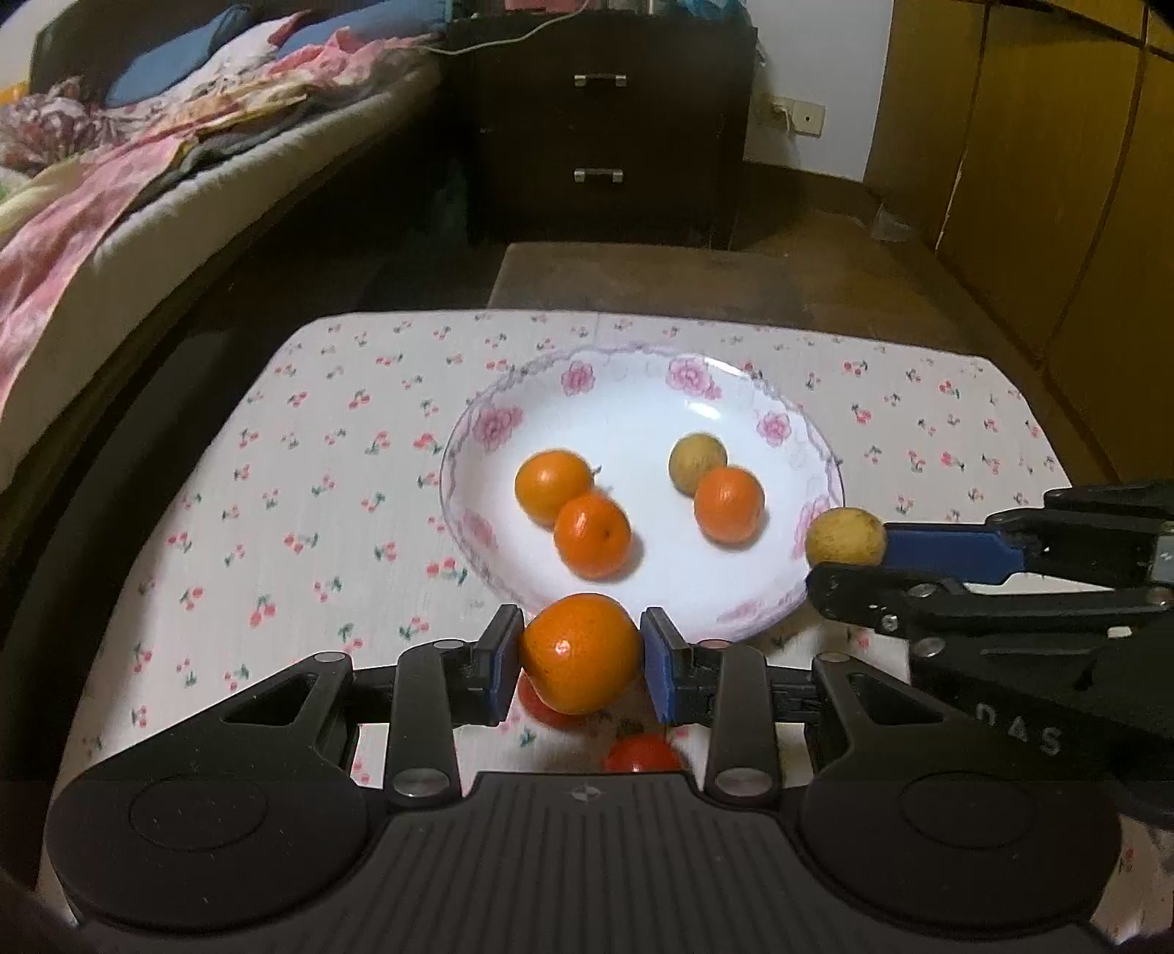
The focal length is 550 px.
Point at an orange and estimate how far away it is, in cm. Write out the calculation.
Location: (580, 647)
Edges: (531, 682), (632, 623)
Size in the image = sqrt((632 - 531)**2 + (682 - 623)**2) = 117 px
Actual size ~ 3.1 cm
Depth = focal length * actual size / size in the image = 550 * 3.1 / 117 = 14.6 cm
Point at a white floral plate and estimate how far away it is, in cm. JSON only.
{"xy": [621, 405], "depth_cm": 30.6}
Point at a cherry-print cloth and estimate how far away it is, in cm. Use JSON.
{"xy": [303, 538], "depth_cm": 25.3}
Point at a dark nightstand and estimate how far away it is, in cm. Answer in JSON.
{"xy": [605, 127], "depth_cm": 85.0}
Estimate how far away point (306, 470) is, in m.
0.283
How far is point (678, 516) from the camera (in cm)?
26.1
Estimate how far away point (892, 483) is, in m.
0.282
